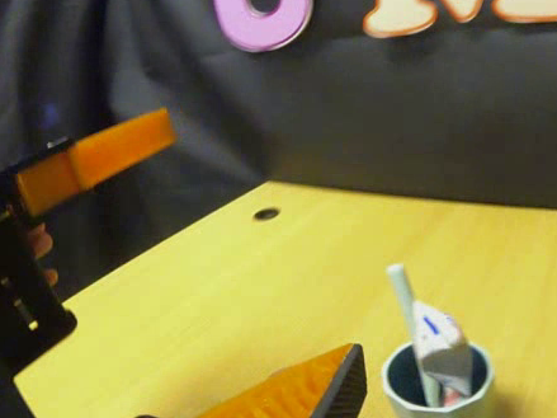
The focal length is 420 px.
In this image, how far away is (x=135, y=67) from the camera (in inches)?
38.60

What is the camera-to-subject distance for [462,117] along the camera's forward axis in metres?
0.558

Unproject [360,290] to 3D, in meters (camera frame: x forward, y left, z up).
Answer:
(0.496, -0.098, -0.115)

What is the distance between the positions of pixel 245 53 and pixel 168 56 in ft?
0.888

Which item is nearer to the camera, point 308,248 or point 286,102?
point 308,248

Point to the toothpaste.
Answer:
(443, 348)

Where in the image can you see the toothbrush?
(405, 305)

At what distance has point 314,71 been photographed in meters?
0.687

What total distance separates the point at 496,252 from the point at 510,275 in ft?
0.204

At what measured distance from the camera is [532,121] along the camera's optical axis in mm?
486

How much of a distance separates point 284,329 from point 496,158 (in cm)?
42.6

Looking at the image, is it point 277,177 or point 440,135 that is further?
point 277,177

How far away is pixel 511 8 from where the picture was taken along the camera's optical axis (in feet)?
1.382

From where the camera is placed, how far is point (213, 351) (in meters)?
0.456

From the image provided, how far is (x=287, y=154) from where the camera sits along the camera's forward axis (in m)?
0.837

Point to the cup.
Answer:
[439, 398]

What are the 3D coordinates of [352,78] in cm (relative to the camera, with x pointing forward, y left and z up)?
(64.6, -11.3, 24.7)

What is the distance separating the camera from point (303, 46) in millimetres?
673

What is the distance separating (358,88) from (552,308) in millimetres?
492

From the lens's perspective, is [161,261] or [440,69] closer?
[440,69]
